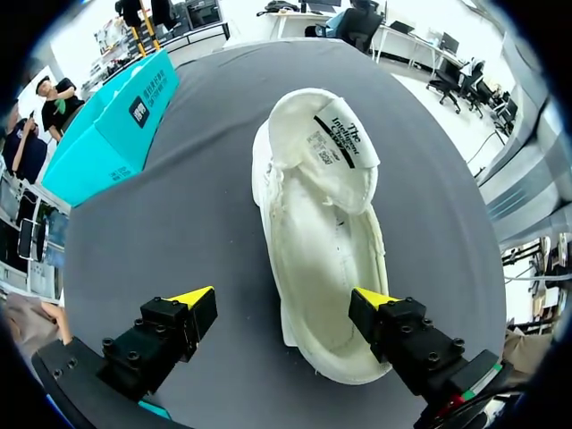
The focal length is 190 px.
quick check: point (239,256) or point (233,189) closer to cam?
point (239,256)
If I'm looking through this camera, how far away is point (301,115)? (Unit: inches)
3.3 inches
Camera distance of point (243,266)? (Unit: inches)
8.1 inches
